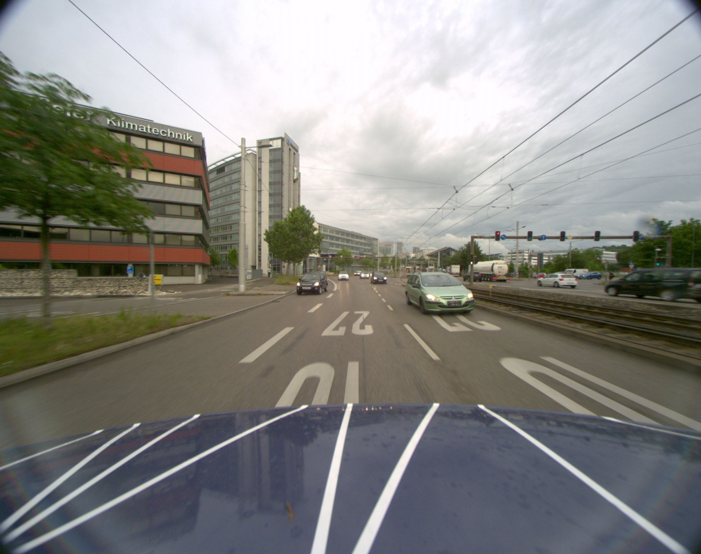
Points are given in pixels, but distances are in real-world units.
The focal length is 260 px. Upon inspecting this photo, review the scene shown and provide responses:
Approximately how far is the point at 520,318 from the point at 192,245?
38.1 metres

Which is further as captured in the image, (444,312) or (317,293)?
(317,293)

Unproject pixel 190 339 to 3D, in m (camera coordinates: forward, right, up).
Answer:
(6.97, -4.36, -1.70)

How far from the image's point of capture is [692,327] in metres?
7.85

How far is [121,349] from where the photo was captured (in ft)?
18.7

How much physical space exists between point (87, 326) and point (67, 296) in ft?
37.6

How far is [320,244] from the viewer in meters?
36.5

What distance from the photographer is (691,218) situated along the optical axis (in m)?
38.6

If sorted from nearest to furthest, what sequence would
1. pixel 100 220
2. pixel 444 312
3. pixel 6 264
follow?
pixel 100 220 < pixel 444 312 < pixel 6 264

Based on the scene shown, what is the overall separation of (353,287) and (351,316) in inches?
620

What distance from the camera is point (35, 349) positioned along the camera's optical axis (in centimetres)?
503

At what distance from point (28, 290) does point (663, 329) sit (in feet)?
90.8

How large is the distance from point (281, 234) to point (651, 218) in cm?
5225

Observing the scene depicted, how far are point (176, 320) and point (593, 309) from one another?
16.6 meters

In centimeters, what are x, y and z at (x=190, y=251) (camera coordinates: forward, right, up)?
(3425, -2157, 342)

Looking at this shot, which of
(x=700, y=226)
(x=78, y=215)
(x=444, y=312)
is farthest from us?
(x=700, y=226)

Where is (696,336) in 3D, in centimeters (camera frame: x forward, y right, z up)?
(664, 901, -154)

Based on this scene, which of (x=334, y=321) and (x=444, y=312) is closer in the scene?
(x=334, y=321)

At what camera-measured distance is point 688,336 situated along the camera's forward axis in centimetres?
681

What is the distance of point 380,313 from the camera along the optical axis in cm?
1040

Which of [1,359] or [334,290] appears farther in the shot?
[334,290]

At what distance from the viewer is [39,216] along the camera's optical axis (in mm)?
6372

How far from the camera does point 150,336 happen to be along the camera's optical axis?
6.72 m
